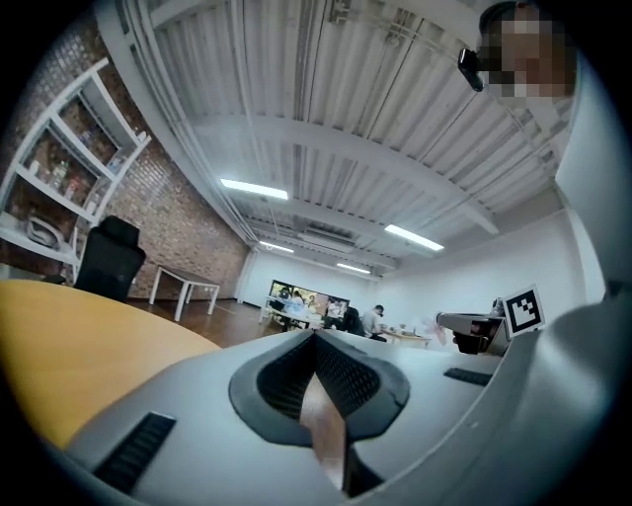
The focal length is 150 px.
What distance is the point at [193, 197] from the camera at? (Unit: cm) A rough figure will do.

The point at [193, 197] sits about 234 cm away.

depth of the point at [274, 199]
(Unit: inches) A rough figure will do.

It's roughly 118 in from the lens.

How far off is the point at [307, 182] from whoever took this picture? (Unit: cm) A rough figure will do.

247 cm, roughly.

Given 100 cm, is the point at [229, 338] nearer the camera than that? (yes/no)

no

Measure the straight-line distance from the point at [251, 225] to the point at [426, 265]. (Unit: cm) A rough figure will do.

It comes to 515 cm.

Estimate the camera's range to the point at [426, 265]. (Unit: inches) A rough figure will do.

132 in from the camera.

